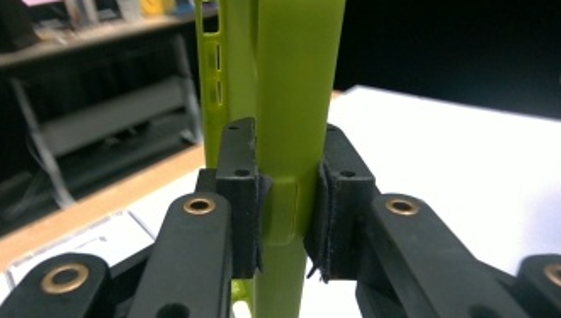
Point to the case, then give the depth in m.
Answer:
(293, 63), 0.073 m

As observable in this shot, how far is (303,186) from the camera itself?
0.296ft

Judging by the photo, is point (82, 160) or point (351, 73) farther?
point (82, 160)

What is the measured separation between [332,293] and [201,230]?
0.270 metres

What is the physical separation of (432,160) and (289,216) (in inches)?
17.07

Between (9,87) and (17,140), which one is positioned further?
(17,140)

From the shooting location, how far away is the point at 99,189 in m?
1.744

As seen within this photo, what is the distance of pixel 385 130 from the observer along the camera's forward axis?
1.862 ft

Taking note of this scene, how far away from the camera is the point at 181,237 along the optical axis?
0.215ft

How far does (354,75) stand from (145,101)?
1049mm

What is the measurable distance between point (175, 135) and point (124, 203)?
5.924 ft

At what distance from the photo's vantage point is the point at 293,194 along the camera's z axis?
0.296 feet

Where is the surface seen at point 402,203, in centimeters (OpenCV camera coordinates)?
(2.6, 0.9, 8.1)

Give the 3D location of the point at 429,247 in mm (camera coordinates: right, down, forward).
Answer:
(26, 16, 67)

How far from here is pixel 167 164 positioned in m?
0.568

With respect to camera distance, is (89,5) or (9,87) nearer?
(89,5)

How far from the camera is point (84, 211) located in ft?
1.536

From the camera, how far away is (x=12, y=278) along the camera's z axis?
1.146 ft
